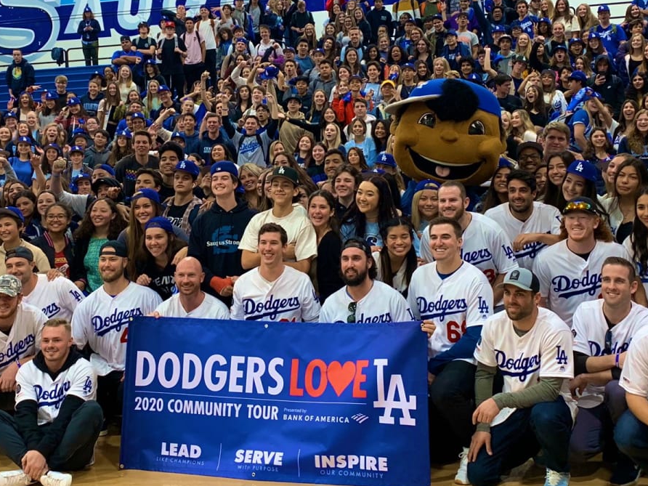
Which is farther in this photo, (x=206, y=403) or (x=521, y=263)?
(x=521, y=263)

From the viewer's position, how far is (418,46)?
1359cm

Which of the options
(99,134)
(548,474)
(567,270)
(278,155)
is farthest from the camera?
(99,134)

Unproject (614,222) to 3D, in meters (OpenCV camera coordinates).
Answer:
(2.05, -0.14, 6.87)

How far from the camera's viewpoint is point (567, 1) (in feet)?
49.4

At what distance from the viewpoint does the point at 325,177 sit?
931 centimetres

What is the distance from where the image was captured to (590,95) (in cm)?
1025

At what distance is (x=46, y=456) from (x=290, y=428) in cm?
141

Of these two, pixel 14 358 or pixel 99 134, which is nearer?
pixel 14 358

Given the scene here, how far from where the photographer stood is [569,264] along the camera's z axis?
6.13 metres

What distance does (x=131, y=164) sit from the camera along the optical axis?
10066 millimetres

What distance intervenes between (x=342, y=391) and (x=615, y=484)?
158 cm

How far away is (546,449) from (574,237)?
1.49m

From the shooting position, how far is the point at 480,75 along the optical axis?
12.9 m

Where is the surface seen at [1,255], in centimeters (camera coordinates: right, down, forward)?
(-233, 9, 707)

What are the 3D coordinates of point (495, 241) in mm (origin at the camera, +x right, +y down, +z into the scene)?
(1117, -9, 6376)

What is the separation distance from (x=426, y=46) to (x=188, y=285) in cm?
831

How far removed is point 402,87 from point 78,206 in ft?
15.5

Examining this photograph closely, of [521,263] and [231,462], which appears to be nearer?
[231,462]

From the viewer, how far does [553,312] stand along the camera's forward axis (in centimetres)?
605

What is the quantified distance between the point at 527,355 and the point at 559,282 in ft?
3.23

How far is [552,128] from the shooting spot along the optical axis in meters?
8.29

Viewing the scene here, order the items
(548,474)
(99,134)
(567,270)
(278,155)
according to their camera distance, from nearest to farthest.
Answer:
1. (548,474)
2. (567,270)
3. (278,155)
4. (99,134)
